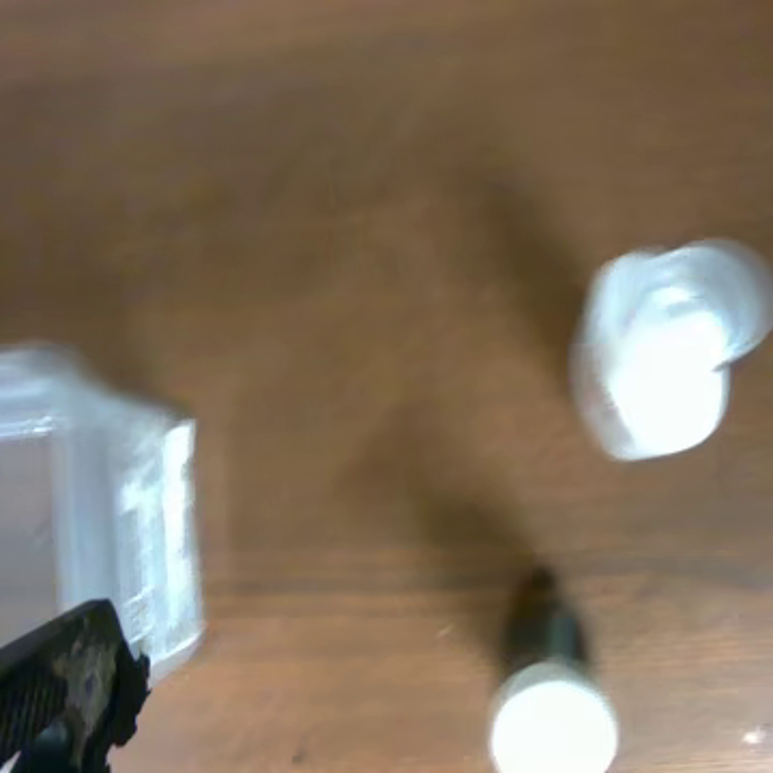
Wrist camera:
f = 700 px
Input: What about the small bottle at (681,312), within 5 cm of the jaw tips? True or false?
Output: False
